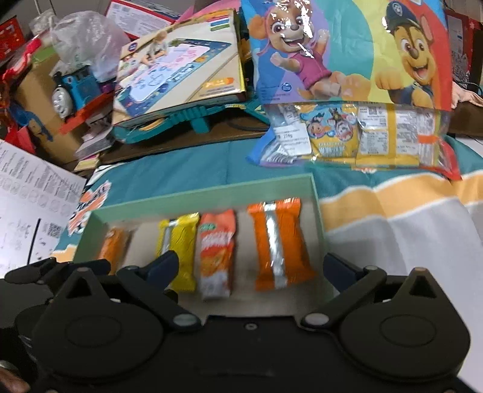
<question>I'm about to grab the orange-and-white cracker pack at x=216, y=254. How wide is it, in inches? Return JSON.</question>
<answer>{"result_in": 1.7}</answer>
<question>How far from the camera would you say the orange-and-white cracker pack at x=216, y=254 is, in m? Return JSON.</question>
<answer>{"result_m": 0.275}</answer>
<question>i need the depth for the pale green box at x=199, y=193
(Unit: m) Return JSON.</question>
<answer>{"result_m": 0.298}</answer>
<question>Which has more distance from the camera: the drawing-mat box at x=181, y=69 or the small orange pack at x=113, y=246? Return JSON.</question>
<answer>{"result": "drawing-mat box"}</answer>
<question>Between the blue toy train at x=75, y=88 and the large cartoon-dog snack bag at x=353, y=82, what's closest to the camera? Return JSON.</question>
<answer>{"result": "large cartoon-dog snack bag"}</answer>
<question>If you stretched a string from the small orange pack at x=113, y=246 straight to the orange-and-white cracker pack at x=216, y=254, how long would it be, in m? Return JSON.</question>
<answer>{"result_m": 0.179}</answer>
